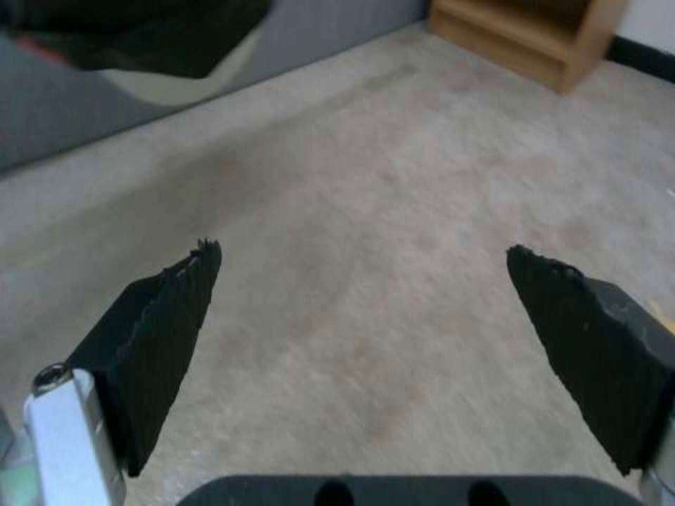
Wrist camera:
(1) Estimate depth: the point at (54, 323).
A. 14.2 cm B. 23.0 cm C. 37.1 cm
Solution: C.
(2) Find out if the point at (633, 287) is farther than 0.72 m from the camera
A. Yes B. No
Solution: B.
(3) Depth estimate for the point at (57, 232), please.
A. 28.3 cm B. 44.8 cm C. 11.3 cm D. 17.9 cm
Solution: B.
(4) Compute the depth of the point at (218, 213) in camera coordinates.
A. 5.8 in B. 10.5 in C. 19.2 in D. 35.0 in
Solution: C.
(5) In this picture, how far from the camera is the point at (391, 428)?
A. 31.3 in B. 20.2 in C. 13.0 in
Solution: C.
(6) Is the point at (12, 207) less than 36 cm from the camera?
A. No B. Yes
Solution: A.
